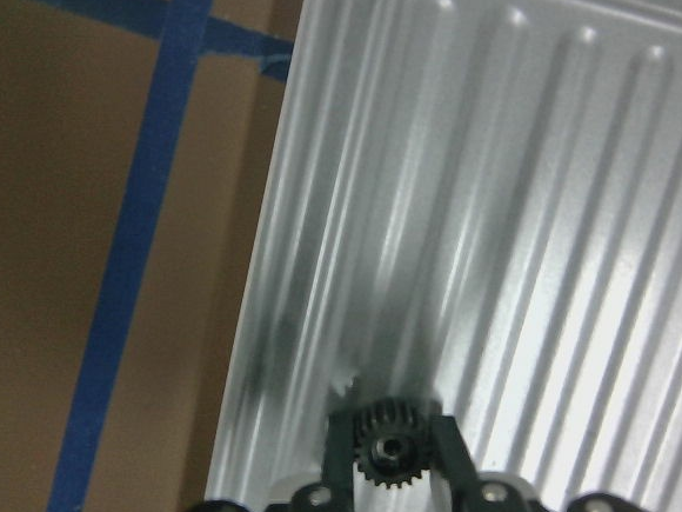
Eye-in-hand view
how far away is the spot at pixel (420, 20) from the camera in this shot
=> about 13.4 cm
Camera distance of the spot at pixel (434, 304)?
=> about 14.7 cm
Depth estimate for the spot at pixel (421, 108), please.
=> about 13.8 cm
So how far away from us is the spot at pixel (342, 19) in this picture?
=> about 13.2 cm
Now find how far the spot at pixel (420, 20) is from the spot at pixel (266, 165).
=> about 5.3 cm
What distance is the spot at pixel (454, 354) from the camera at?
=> about 15.0 cm
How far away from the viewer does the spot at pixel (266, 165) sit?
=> about 14.1 cm
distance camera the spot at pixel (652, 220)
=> about 14.5 cm
